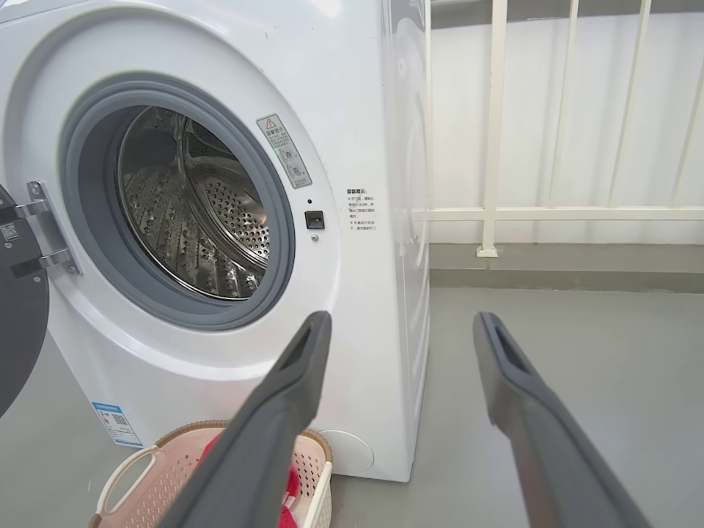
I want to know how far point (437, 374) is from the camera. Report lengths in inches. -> I'd say 31.6 inches.
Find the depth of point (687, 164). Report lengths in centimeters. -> About 95.1 centimeters.
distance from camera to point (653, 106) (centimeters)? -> 95.2 centimeters from the camera.
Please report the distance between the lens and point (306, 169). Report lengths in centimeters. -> It's roughly 40.8 centimeters from the lens.
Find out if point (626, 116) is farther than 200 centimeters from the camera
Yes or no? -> no
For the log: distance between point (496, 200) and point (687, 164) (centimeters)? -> approx 57.8 centimeters
